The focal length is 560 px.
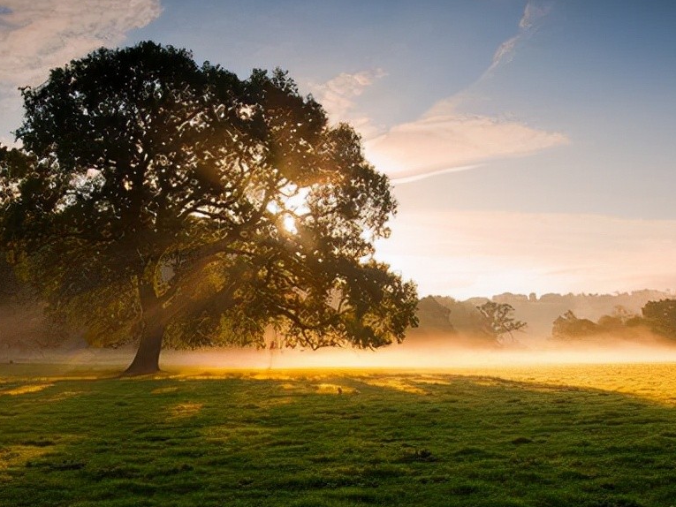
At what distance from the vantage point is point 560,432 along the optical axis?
639 inches

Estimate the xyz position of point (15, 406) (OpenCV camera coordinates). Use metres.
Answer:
(-12.85, 6.10, 21.63)

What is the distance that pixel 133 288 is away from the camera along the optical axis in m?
42.0

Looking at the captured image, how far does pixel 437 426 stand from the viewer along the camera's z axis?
17484 mm

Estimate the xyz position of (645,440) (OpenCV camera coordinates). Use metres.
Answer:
(7.50, 4.57, 14.57)

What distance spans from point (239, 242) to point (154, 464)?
2909 cm

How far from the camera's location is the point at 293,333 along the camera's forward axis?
147 feet

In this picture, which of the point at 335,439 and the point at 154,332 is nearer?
the point at 335,439

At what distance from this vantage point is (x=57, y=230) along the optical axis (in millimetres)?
36145

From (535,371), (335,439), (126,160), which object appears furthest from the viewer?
(535,371)

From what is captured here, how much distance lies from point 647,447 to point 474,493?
576 cm

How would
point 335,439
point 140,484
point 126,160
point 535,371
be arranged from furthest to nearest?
point 535,371
point 126,160
point 335,439
point 140,484

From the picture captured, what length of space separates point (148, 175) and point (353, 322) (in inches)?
706

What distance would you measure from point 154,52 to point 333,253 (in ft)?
59.9

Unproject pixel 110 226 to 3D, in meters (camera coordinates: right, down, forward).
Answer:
(-15.46, -1.83, 36.92)

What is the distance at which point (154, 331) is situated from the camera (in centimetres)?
4045

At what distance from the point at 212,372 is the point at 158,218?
42.6 feet

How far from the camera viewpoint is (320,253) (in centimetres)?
3869

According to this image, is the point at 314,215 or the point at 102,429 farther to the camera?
the point at 314,215

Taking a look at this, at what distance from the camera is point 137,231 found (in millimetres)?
36402

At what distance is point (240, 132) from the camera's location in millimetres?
38182

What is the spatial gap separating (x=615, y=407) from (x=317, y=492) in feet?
45.4

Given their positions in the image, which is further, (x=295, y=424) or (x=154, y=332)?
(x=154, y=332)
